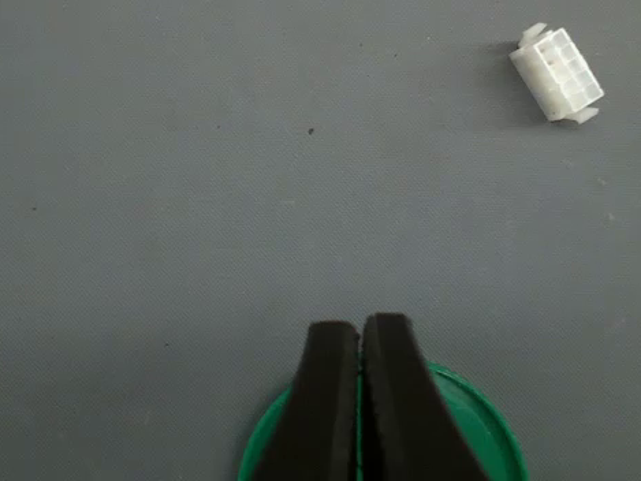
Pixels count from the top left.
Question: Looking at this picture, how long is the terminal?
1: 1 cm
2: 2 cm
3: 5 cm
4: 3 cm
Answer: 4

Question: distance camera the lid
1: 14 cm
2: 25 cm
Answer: 2

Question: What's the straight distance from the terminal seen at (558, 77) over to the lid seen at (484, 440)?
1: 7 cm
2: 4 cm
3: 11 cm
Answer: 3

